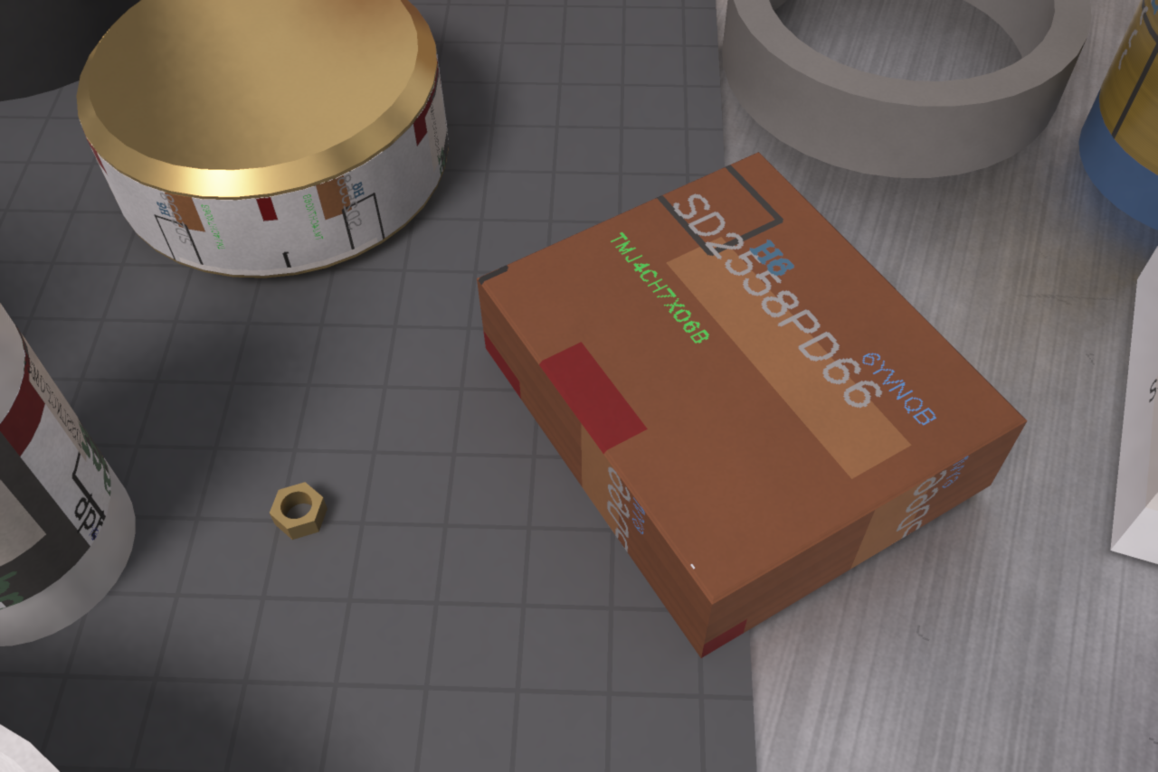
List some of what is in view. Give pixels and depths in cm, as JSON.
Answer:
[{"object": "box", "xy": [741, 394], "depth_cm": 22.1}, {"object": "can", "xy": [266, 128], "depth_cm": 25.3}]

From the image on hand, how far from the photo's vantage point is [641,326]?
0.23 meters

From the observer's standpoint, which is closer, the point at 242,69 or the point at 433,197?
the point at 242,69

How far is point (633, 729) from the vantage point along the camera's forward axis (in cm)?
20.9

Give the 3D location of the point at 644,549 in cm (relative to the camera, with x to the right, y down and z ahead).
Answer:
(1.3, 3.1, 21.8)

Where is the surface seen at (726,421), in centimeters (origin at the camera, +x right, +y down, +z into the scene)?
(2.8, 0.7, 21.7)

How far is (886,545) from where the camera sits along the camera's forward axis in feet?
0.75

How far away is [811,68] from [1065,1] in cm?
7.5

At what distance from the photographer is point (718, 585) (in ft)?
0.65

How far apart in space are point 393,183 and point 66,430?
0.10 m

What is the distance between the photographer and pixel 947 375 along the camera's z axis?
8.78 inches

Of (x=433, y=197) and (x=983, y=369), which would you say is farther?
(x=433, y=197)

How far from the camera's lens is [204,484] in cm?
24.1

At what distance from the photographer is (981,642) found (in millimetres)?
221

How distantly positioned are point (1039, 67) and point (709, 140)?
0.274 feet

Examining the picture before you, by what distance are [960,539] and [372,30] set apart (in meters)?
0.18

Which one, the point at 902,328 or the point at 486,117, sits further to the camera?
the point at 486,117

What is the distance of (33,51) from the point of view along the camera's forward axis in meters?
0.30
